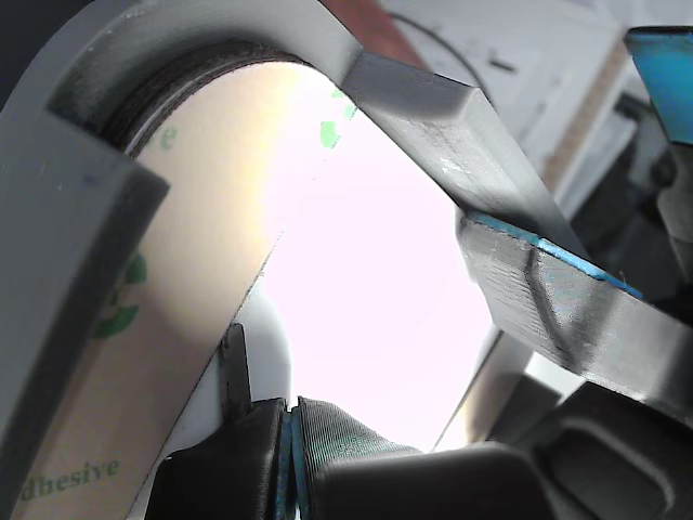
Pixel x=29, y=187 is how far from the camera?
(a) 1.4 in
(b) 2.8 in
b
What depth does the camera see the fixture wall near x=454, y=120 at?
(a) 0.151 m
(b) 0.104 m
b
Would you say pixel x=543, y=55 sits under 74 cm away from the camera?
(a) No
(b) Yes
a
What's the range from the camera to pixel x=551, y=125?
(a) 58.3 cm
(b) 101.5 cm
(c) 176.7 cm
c
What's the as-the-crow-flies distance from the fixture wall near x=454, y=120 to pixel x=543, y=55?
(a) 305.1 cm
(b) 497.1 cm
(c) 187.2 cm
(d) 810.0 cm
c
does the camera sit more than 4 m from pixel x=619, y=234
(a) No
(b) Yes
a
